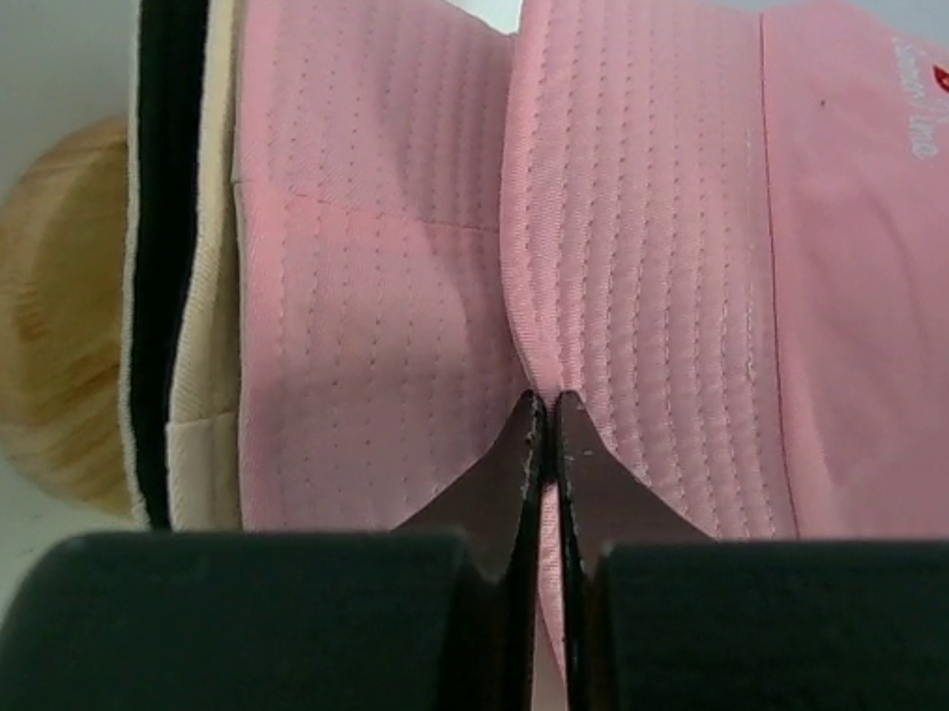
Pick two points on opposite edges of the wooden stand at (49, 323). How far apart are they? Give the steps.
True size ≈ 10.7 cm
Opposite edges: (47, 151), (51, 493)
Size in pixels = √((51 - 47)² + (493 - 151)²) = 342 px
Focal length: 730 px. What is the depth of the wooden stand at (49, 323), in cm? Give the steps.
Depth = focal length · true size / size in pixels = 730 · 10.7 / 342 = 22.8 cm
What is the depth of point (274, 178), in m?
0.133
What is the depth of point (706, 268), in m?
0.167
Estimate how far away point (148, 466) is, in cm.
12.5
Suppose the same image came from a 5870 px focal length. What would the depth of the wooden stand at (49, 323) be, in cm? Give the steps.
Depth = focal length · true size / size in pixels = 5870 · 10.7 / 342 = 183.7 cm
